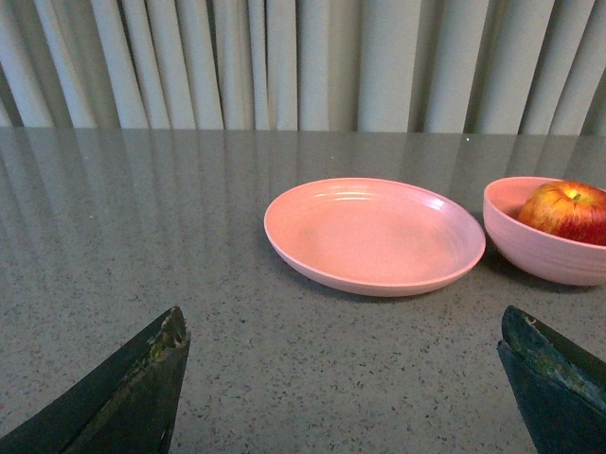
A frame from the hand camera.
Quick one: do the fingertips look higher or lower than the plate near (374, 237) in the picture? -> Lower.
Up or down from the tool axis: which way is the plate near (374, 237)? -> Down.
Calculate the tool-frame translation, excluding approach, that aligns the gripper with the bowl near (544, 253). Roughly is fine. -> Right: 168 millimeters, down: 81 millimeters.
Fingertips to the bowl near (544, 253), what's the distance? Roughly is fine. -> 240 millimeters.
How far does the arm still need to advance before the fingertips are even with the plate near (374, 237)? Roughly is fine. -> 234 millimeters.
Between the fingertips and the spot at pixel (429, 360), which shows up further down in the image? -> The spot at pixel (429, 360).
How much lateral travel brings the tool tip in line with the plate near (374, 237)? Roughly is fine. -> Right: 60 millimeters.
